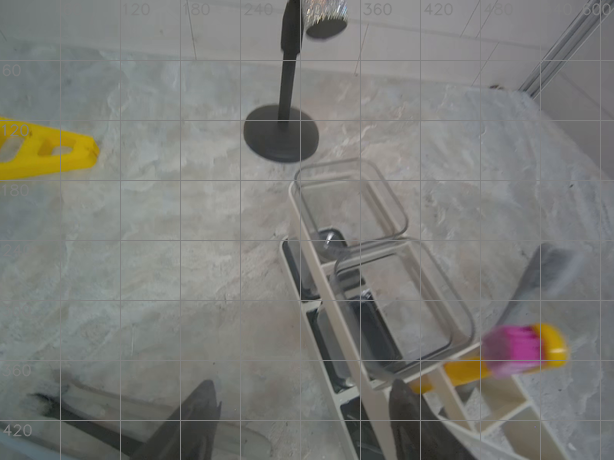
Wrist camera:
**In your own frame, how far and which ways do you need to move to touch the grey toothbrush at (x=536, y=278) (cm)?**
Right by 11.5 centimeters, up by 1.6 centimeters, forward by 4.3 centimeters

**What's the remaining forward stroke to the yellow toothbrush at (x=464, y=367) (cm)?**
About 3.1 centimeters

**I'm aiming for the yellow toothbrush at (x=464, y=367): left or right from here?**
Right

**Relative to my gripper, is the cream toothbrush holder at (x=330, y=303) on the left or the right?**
Right

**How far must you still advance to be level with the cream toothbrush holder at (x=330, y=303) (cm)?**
About 7.2 centimeters

